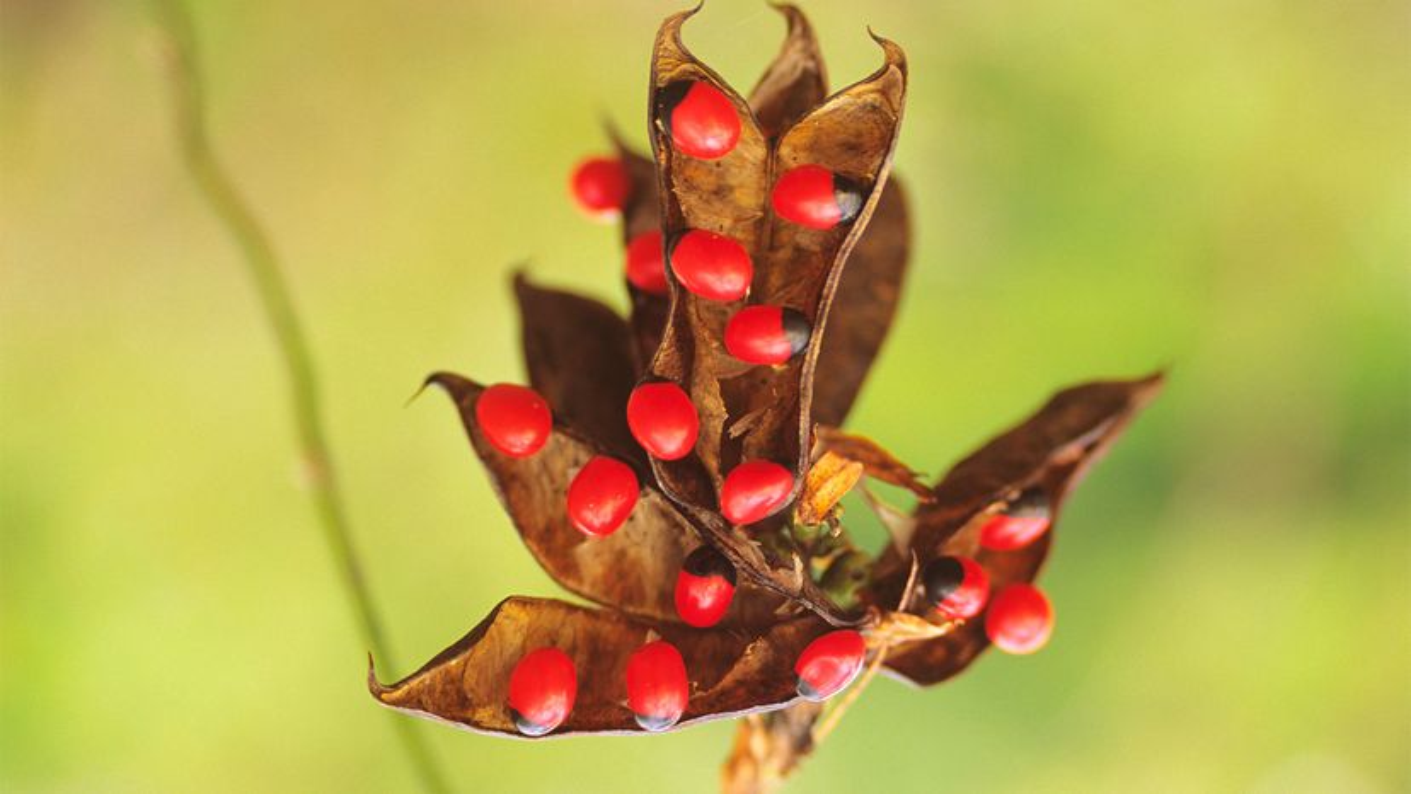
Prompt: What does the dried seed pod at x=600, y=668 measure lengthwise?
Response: 34 mm.

